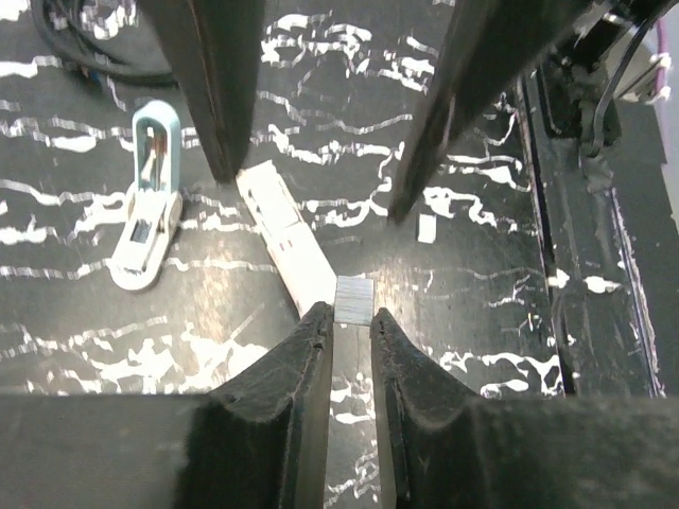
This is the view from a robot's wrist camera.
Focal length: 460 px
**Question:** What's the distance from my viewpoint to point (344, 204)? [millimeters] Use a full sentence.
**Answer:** Measured from the camera, point (344, 204) is 336 mm away.

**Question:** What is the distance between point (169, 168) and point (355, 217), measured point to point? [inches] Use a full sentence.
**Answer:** The segment joining point (169, 168) and point (355, 217) has a length of 5.1 in.

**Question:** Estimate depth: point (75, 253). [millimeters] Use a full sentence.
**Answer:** Looking through the camera, point (75, 253) is about 297 mm away.

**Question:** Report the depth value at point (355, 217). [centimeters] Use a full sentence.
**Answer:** Point (355, 217) sits 33.3 cm from the camera.

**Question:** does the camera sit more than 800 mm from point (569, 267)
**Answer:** nope

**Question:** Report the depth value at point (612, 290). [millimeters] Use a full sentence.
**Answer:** The distance between the lens and point (612, 290) is 347 mm.

